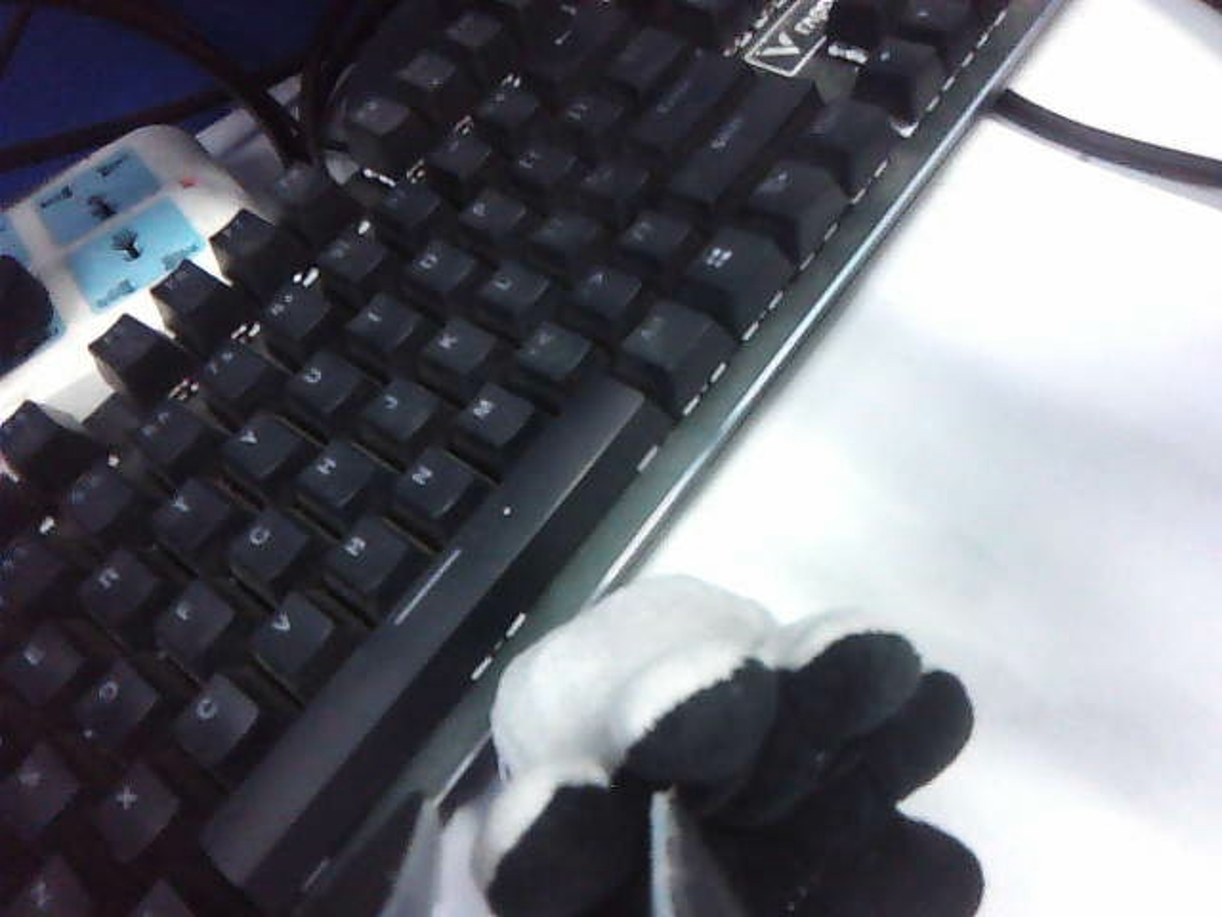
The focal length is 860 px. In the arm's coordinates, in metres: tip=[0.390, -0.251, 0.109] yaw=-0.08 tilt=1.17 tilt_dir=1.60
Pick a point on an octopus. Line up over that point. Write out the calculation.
Octopus: at (726, 767)
Where the gripper would land: (584, 846)
Gap right in the image ≈ 0.017 m
Gap up in the image ≈ 0.009 m
Image right, in the arm's axes = (cos(yaw), sin(yaw)) = (cos(-0.08), sin(-0.08)) = (0.997, -0.080)
Image up, in the arm's axes = (-sin(yaw), cos(yaw)) = (0.080, 0.997)
Move = gap right × image right + gap up × image up = 0.017 × (0.997, -0.080) + 0.009 × (0.080, 0.997) = (0.018, 0.008) m
Target = tip + move = (0.390, -0.251) + (0.018, 0.008) = (0.408, -0.243) m
Length of the move = √(0.018² + 0.008²) = 0.01970 m
Lined up before moving (within 0.02 m)? 0.01970 < 0.02, so yes
